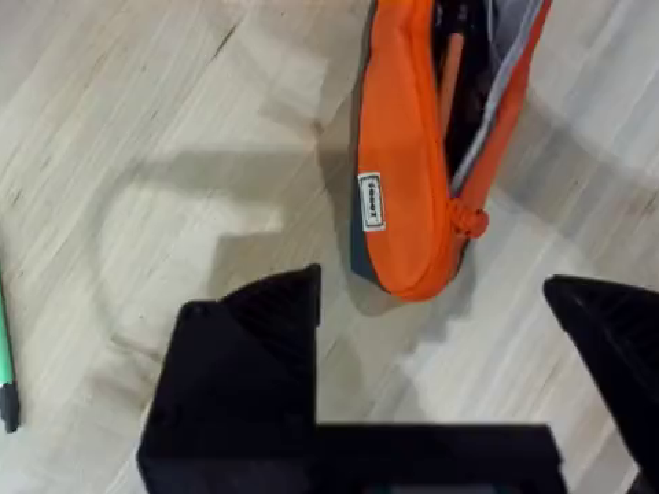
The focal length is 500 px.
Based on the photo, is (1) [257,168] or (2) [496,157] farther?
(1) [257,168]

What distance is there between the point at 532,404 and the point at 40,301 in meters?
0.37

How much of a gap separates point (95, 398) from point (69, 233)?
4.48 inches

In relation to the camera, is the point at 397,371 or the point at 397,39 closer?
the point at 397,39

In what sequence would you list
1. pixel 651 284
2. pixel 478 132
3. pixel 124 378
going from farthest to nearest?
pixel 651 284 > pixel 124 378 > pixel 478 132

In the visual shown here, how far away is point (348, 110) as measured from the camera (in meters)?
0.36

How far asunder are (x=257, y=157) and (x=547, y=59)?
0.23 meters

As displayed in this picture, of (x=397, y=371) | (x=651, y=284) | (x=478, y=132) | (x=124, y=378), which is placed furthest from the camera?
(x=651, y=284)

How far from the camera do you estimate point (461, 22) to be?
334mm

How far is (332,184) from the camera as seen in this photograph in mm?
361

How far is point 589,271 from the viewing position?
15.48 inches

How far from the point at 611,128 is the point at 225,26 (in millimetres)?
301

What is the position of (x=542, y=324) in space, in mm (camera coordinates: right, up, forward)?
(165, -60, 389)

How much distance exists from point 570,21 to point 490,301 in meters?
0.22

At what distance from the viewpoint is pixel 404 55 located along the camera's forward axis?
305mm

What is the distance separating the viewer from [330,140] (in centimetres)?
36.0

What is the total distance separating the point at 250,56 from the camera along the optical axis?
35.0 centimetres

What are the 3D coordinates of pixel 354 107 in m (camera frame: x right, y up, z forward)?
(0.018, 0.100, 0.362)

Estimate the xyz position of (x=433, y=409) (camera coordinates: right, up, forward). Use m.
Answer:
(0.078, -0.123, 0.377)

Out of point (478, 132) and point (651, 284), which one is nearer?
point (478, 132)

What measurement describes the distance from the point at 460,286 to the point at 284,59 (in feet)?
0.69

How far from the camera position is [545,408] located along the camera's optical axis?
15.43 inches

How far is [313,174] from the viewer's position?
35.9 cm
